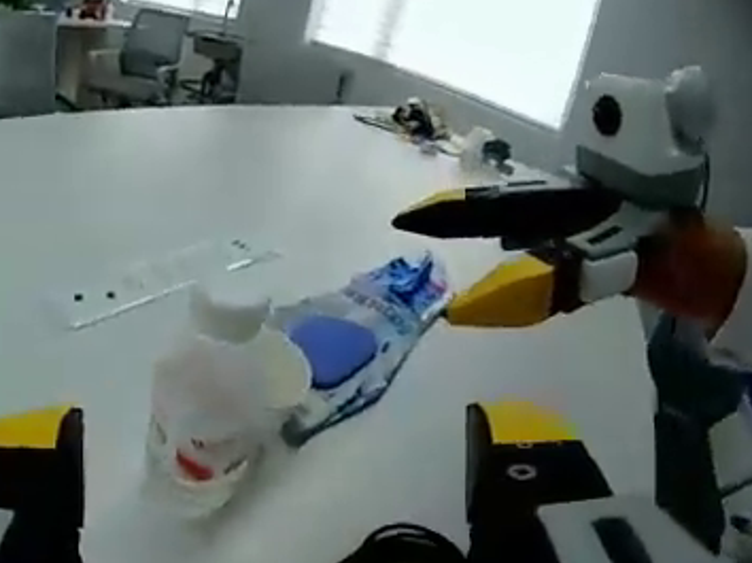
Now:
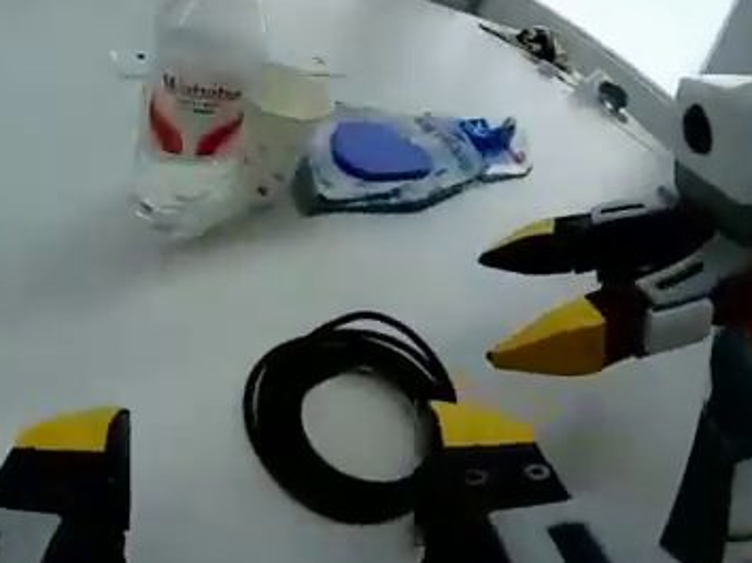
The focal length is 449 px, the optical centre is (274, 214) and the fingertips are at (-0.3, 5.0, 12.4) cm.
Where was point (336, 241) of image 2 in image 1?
[330, 457]
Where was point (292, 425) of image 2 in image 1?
out of view
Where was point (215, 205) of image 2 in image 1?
[229, 481]
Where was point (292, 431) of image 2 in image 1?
out of view
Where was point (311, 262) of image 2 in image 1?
[318, 490]
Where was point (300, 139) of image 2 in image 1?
[286, 403]
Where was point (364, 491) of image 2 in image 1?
out of view
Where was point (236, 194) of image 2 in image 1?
[243, 468]
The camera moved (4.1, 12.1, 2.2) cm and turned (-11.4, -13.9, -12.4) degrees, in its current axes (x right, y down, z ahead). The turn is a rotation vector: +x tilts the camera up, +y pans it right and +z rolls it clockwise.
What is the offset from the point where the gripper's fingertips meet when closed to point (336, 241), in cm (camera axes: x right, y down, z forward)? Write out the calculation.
Same point in image 1: (330, 457)
Lens distortion: too large to triangulate
Depth ≈ 29.9 cm
Right of the camera = (x - centre x) · depth / focal length = (336 - 274) · 29.9 / 449 = 4.1 cm
Down from the camera = (y - centre y) · depth / focal length = (241 - 214) · 29.9 / 449 = 1.8 cm
From the fingertips = (right, down, depth) - fingertips = (4.1, 1.8, 29.9) - (-0.3, 5.0, 12.4) = (4.4, -3.2, 17.5) cm
Between the fingers? no
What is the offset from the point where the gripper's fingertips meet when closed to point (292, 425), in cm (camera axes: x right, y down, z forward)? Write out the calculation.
Same point in image 1: out of view, so can't triangulate
Depth ≈ 18.3 cm
Right of the camera ≈ 0.8 cm
Down from the camera ≈ 9.3 cm
From the fingertips = (right, down, depth) - fingertips = (0.8, 9.3, 18.3) - (-0.3, 5.0, 12.4) = (1.1, 4.3, 5.9) cm
Between the fingers? no
